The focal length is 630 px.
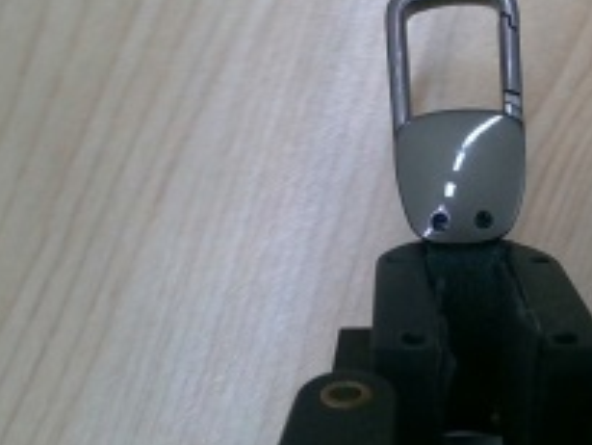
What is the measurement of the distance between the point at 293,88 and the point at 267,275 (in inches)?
1.51

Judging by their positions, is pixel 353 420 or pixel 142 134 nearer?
pixel 353 420

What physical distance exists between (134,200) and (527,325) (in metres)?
0.09

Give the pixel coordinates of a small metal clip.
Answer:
(457, 117)

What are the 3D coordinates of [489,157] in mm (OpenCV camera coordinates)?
(28, -9, 88)

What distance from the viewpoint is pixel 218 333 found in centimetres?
13.3

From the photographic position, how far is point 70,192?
0.14 metres

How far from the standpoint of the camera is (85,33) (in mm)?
139

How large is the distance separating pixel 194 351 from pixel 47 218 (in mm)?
41

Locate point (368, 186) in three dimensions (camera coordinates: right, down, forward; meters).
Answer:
(0.015, -0.007, 0.127)

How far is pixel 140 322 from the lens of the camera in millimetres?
136

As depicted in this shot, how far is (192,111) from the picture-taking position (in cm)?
13.5

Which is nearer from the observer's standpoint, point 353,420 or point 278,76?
point 353,420

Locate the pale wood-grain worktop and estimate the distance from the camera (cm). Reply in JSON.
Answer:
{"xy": [76, 131], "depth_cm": 13.9}

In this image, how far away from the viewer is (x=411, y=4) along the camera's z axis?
0.09 m

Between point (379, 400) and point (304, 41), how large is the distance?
8.3cm

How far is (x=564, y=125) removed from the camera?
0.12 meters

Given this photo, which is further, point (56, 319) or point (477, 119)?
point (56, 319)

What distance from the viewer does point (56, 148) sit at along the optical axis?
140 millimetres
